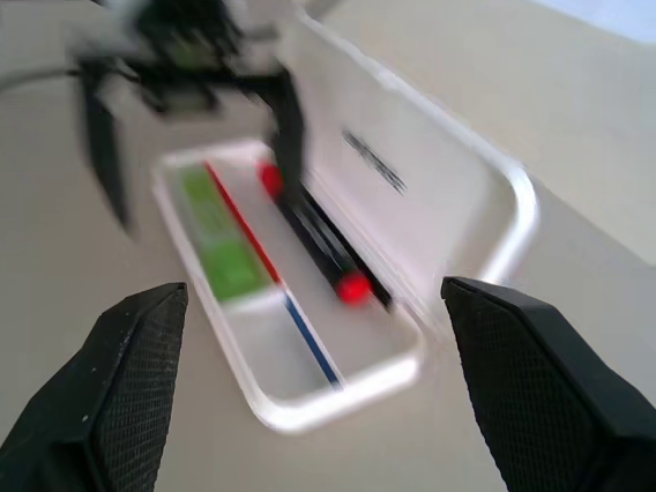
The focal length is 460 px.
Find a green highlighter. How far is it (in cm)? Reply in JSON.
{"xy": [236, 271], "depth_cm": 25.0}
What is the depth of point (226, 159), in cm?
32.6
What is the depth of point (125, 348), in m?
0.070
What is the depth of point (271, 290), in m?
0.239
